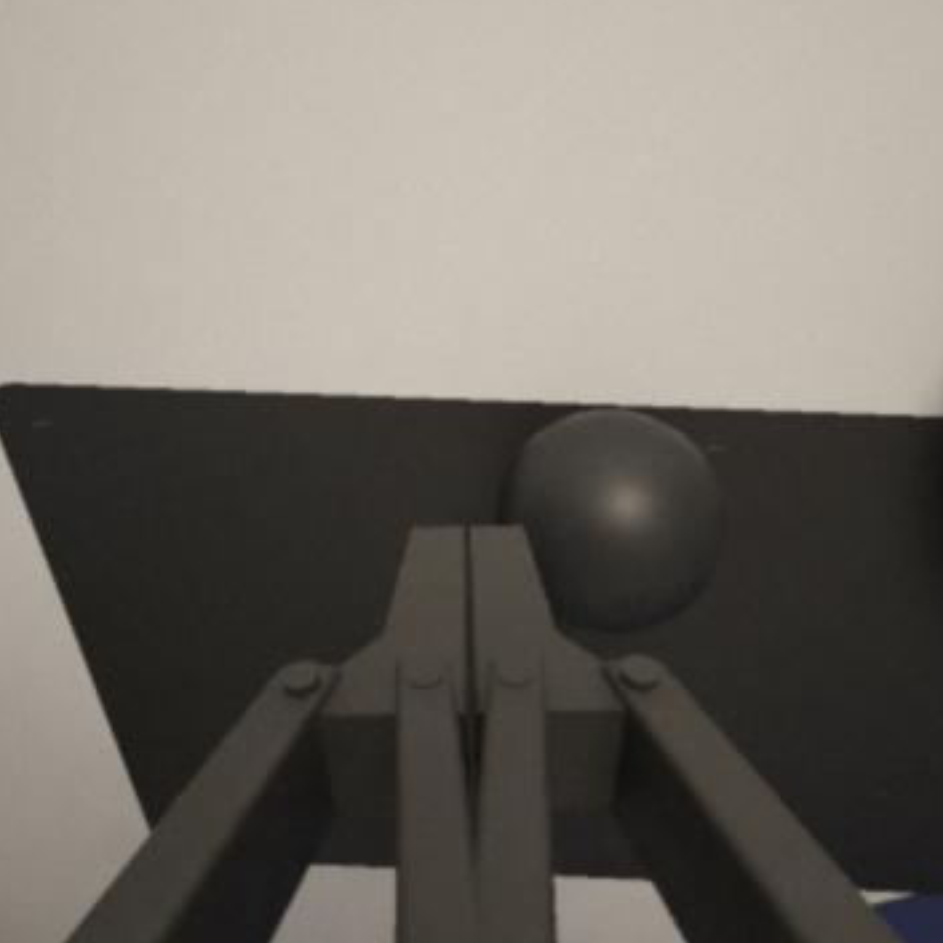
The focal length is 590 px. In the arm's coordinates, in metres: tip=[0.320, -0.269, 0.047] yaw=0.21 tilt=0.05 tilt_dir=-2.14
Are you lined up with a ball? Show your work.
Ball: at (615, 519)
Going straight down, the gripper lands at: (473, 397)
Gap right in the image ≈ 0.034 m
Gap up in the image ≈ -0.008 m
Image right, in the arm's axes = (cos(yaw), sin(yaw)) = (cos(0.21), sin(0.21)) = (0.978, 0.208)
Image up, in the arm's axes = (-sin(yaw), cos(yaw)) = (-0.208, 0.978)
Move = gap right · image right + gap up · image up = 0.034 · (0.978, 0.208) + (-0.008) · (-0.208, 0.978) = (0.035, -0.001) m
Goal = tip + move = (0.320, -0.269) + (0.035, -0.001) = (0.355, -0.270) m
Length of the move = √(0.035² + (-0.001)²) = 0.035 m
Lined up (within 0.02 m)? 0.035 ≥ 0.02, so no
